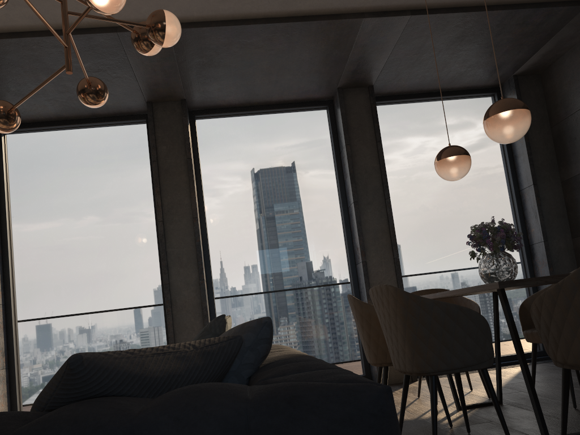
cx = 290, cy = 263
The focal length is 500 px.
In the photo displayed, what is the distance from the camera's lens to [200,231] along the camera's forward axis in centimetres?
488

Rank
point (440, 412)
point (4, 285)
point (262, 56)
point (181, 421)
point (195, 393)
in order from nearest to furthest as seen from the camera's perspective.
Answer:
point (181, 421), point (195, 393), point (440, 412), point (262, 56), point (4, 285)

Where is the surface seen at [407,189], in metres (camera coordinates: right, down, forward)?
(1.26, -0.79, 5.36)

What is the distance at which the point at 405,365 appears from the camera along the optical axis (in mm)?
2407

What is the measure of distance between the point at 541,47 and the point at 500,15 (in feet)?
2.97

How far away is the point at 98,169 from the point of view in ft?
16.6

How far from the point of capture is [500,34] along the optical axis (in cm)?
446

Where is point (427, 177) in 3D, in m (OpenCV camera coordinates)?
(1.49, -0.93, 5.40)

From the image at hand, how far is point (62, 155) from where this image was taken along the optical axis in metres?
5.05

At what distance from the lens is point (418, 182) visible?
5376mm

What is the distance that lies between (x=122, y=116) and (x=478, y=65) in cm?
364

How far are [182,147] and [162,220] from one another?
75cm

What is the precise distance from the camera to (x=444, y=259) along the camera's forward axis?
529 centimetres

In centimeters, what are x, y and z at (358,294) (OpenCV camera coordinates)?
(70, 32, 512)

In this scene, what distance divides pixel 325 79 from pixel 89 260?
2.93 meters

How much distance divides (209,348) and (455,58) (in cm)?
449

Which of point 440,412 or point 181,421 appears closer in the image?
point 181,421

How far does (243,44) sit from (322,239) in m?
2.02

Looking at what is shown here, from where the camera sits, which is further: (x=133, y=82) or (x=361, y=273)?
(x=361, y=273)

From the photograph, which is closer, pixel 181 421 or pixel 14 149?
pixel 181 421

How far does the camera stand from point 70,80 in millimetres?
4334

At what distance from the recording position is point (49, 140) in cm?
506

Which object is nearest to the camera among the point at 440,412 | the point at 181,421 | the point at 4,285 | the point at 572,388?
the point at 181,421
